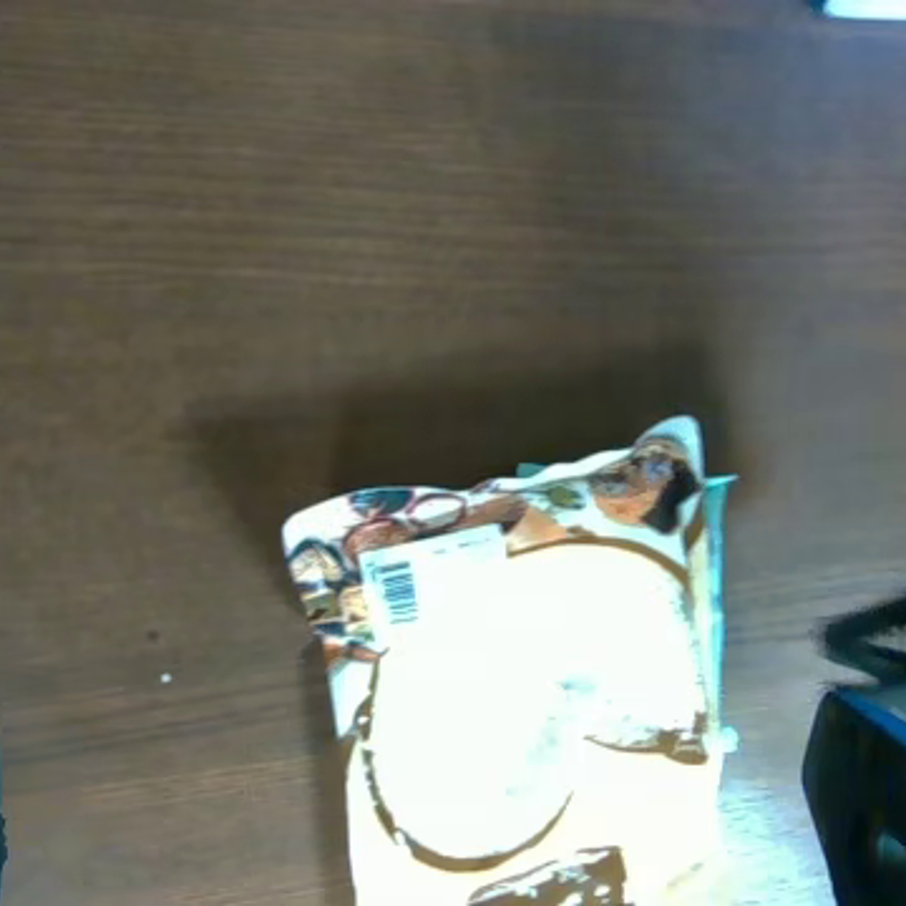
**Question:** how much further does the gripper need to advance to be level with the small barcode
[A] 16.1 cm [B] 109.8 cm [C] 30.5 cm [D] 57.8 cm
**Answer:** [A]

